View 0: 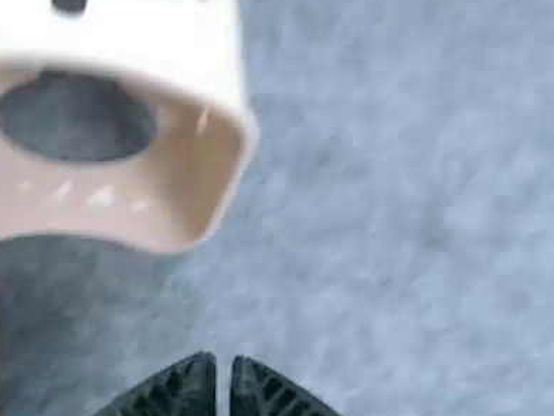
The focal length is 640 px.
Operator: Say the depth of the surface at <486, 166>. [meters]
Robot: approximately 0.253 metres
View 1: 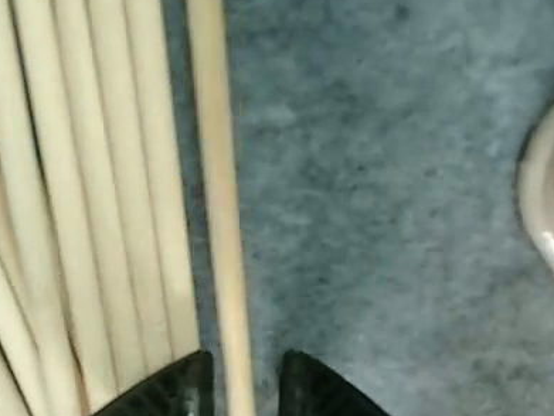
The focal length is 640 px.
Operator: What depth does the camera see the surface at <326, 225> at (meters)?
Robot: approximately 0.118 metres
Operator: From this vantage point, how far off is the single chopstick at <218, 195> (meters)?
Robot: approximately 0.113 metres
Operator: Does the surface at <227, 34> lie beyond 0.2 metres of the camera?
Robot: no
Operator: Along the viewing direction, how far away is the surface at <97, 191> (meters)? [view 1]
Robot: approximately 0.111 metres
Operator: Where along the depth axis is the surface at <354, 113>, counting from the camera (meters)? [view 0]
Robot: approximately 0.244 metres
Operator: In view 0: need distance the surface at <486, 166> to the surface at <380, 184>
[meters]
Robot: approximately 0.048 metres
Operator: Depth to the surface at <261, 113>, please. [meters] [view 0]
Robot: approximately 0.231 metres
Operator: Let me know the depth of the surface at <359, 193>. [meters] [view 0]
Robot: approximately 0.230 metres
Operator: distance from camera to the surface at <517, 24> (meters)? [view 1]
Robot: approximately 0.111 metres
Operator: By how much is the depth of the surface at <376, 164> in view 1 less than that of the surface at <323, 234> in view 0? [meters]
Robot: 0.104 metres
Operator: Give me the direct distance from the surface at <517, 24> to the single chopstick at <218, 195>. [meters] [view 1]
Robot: approximately 0.058 metres
